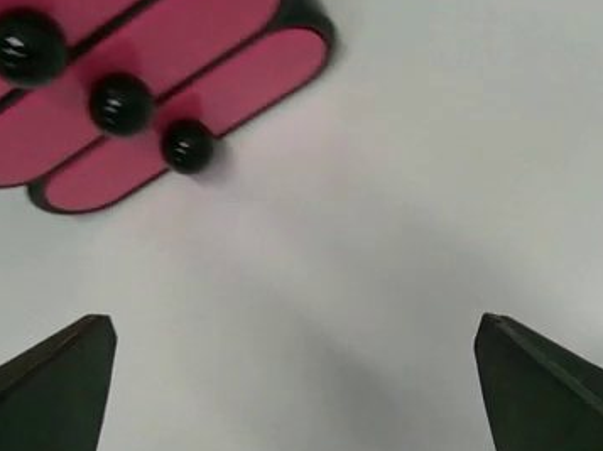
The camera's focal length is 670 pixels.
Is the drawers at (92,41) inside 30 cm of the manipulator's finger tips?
yes
